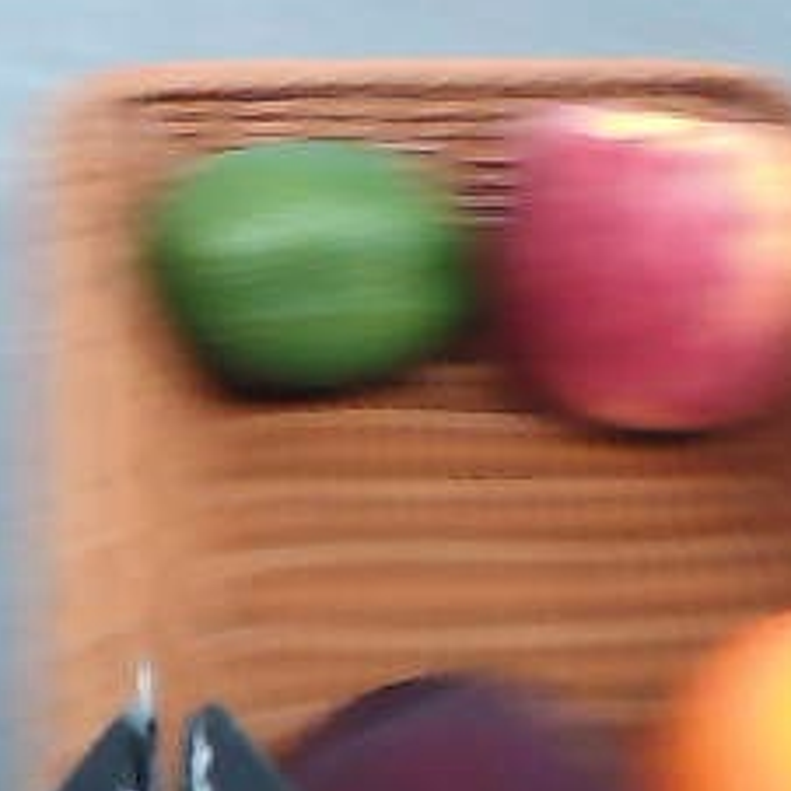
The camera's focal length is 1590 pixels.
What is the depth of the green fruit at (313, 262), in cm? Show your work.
Physical size ≈ 6.9 cm
Edge pixels: (167, 299), (459, 226)
Size in pixels = √((459 - 167)² + (299 - 226)²) = 301 px
Distance from the camera = focal length × physical size / size in pixels = 1590 × 6.9 / 301 = 36.4 cm
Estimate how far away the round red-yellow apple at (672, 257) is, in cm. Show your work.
Physical size ≈ 6.9 cm
Edge pixels: (653, 427), (688, 118)
Size in pixels = √((688 - 653)² + (427 - 118)²) = 311 px
Distance from the camera = focal length × physical size / size in pixels = 1590 × 6.9 / 311 = 35.3 cm
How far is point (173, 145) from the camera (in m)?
0.405
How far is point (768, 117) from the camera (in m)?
0.400
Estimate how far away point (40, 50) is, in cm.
56.1
